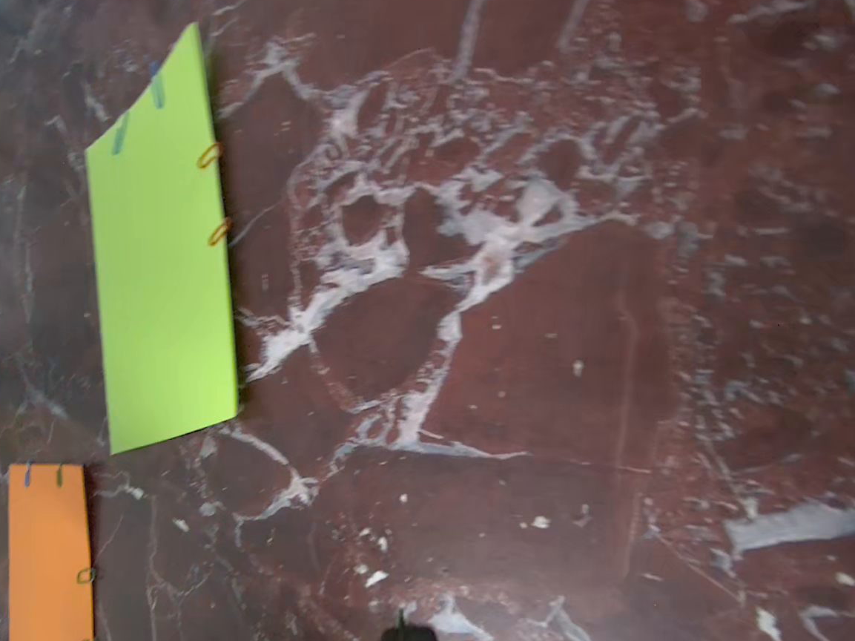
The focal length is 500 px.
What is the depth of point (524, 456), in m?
0.18
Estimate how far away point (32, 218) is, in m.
0.43
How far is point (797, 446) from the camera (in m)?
0.13
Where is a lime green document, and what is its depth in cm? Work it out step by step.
Location: (156, 199)
Endpoints: (146, 89), (176, 435)
Apparent span = sqrt((176 - 146)^2 + (435 - 89)^2) = 347 px
Real span: about 21.1 cm
Depth = focal length * real span / apparent span = 500 * 21.1 / 347 = 30.4 cm
